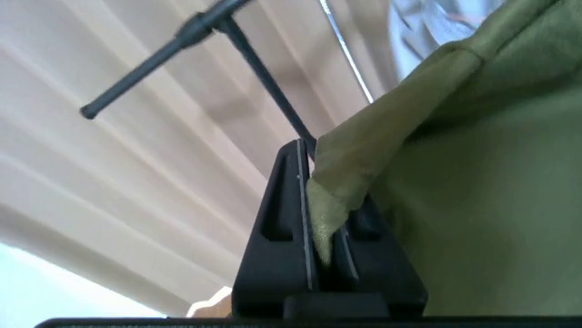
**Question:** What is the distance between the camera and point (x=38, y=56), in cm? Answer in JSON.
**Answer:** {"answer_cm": 61.7}

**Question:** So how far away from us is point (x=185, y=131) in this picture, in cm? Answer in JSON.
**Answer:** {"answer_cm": 76.1}

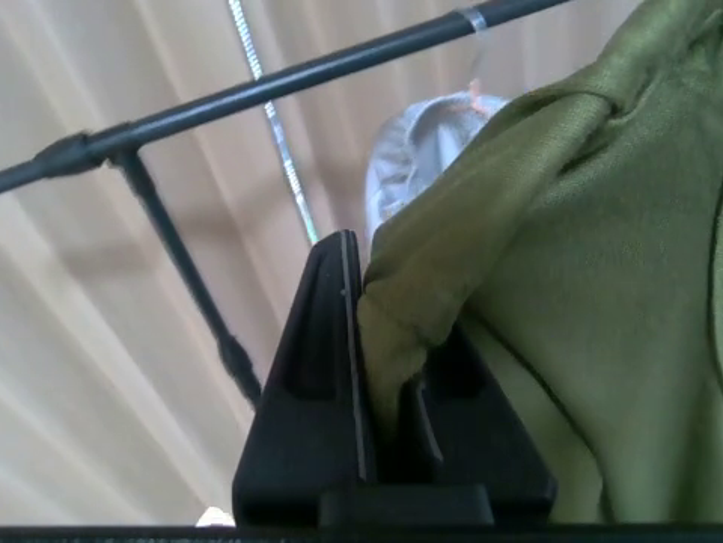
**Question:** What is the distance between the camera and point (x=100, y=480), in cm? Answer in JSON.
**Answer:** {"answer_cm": 99.4}

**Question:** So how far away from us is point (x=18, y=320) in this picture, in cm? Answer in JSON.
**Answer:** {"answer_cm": 72.3}

